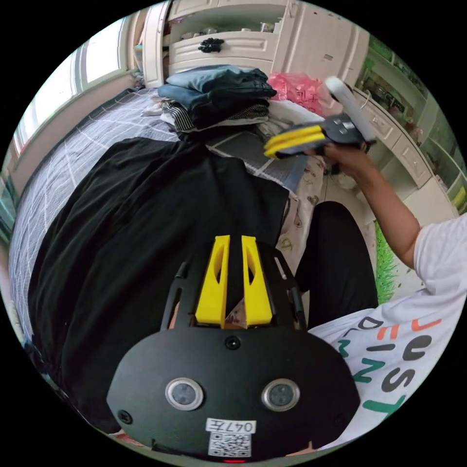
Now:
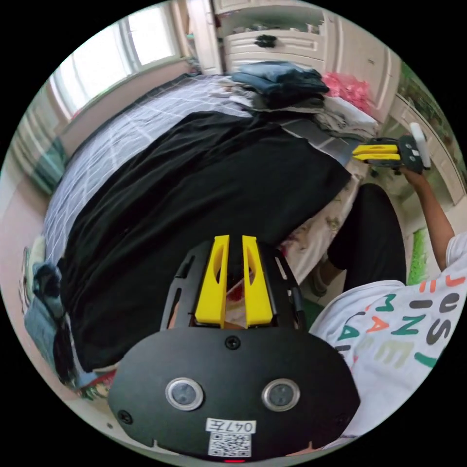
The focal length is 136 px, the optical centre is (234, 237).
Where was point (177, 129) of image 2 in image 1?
[97, 170]
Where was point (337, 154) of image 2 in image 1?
[284, 176]
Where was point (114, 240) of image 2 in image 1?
[59, 328]
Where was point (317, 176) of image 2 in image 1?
[256, 221]
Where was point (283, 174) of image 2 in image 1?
[208, 230]
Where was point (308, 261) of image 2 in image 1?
hidden
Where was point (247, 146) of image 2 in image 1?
[164, 189]
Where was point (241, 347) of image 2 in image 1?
on the gripper
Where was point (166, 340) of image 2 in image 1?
on the gripper
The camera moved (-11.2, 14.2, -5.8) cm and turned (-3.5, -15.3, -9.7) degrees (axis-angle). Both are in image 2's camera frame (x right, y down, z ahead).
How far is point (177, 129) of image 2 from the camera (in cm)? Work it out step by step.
In image 1: (97, 170)
Lens distortion: too large to triangulate
Depth by eye ~ 47.6 cm
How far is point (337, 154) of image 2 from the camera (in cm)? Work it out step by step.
In image 1: (284, 176)
Lens distortion: too large to triangulate
Depth by eye ~ 40.0 cm
